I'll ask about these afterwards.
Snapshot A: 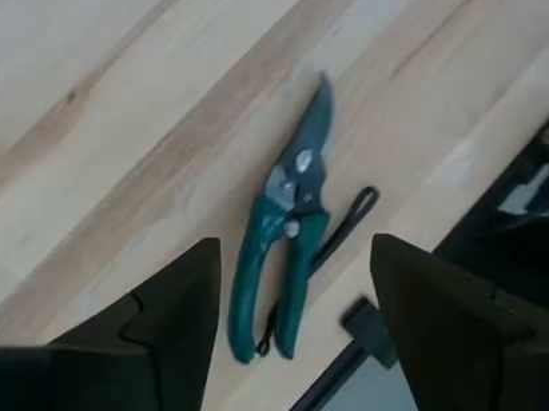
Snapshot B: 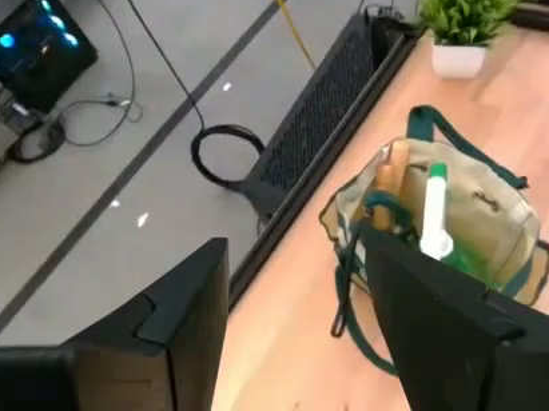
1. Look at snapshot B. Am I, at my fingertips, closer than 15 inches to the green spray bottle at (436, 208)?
yes
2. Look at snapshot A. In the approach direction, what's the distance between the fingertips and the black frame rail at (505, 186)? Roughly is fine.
7 inches
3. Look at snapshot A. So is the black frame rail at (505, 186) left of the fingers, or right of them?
right
